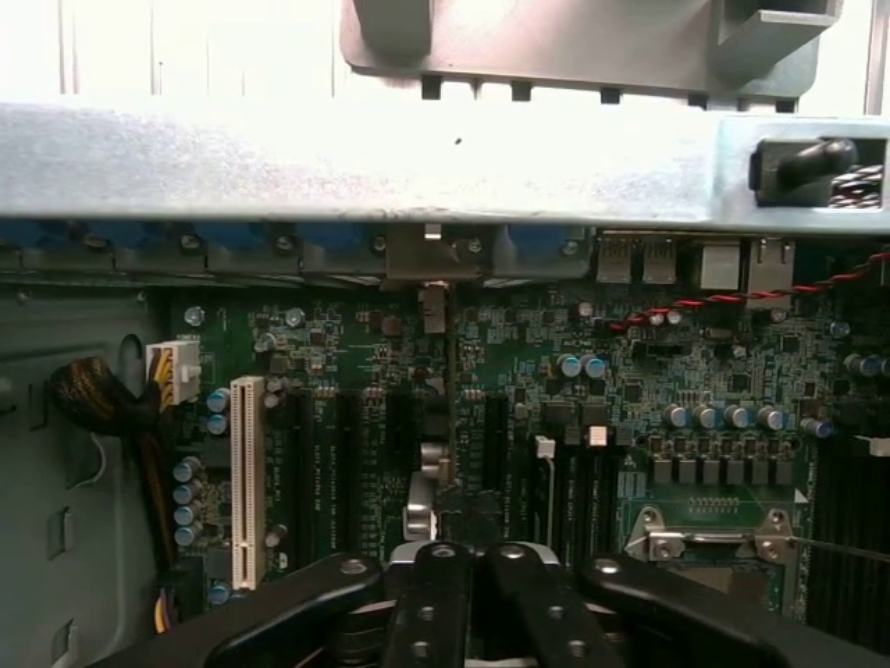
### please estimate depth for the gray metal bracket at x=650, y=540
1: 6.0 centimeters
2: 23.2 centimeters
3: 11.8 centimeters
2

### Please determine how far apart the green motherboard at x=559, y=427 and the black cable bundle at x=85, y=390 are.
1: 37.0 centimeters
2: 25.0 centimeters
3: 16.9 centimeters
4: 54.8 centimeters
3

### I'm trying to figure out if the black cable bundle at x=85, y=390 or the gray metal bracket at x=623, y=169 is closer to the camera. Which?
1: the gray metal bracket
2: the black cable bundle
1

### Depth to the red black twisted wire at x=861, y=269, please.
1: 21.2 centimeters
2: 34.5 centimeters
1

